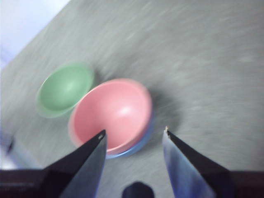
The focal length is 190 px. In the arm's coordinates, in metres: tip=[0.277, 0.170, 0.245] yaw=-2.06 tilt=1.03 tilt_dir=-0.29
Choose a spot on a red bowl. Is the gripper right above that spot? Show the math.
Red bowl: pixel (111, 115)
Going straight down, the gripper lands at: (174, 191)
Offset right in the picture ≈ -0.113 m
Offset up in the picture ≈ 0.144 m
Picture right, in the arm's axes = (cos(yaw), sin(yaw)) = (cos(-2.06), sin(-2.06)) = (-0.470, -0.883)
Picture up, in the arm's axes = (-sin(yaw), cos(yaw)) = (0.883, -0.470)
Move = offset right × picture right + offset up × picture up = -0.113 × (-0.470, -0.883) + 0.144 × (0.883, -0.470) = (0.180, 0.032) m
Goal = tip + move = (0.277, 0.170) + (0.180, 0.032) = (0.457, 0.202) m
Distance to move = √(0.180² + 0.032²) = 0.183 m
Lined up (within 0.02 m)? 0.183 ≥ 0.02, so no
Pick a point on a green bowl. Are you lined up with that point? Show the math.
Green bowl: pixel (65, 88)
Going straight down, the gripper lands at: (174, 191)
Offset right in the picture ≈ -0.275 m
Offset up in the picture ≈ 0.273 m
Picture right, in the arm's axes = (cos(yaw), sin(yaw)) = (cos(-2.06), sin(-2.06)) = (-0.470, -0.883)
Picture up, in the arm's axes = (-sin(yaw), cos(yaw)) = (0.883, -0.470)
Move = offset right × picture right + offset up × picture up = -0.275 × (-0.470, -0.883) + 0.273 × (0.883, -0.470) = (0.370, 0.115) m
Goal = tip + move = (0.277, 0.170) + (0.370, 0.115) = (0.647, 0.285) m
Distance to move = √(0.370² + 0.115²) = 0.387 m
Lined up (within 0.02 m)? 0.387 ≥ 0.02, so no
